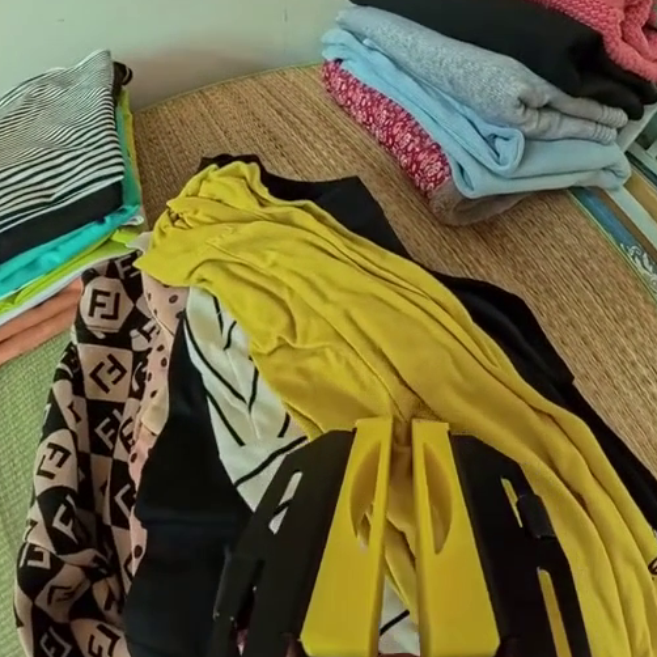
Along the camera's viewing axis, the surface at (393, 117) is 45.9 cm out.
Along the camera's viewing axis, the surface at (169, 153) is 51.1 cm out.
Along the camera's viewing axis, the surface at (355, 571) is 6.2 cm out.
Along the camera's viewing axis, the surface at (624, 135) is 48.8 cm out.
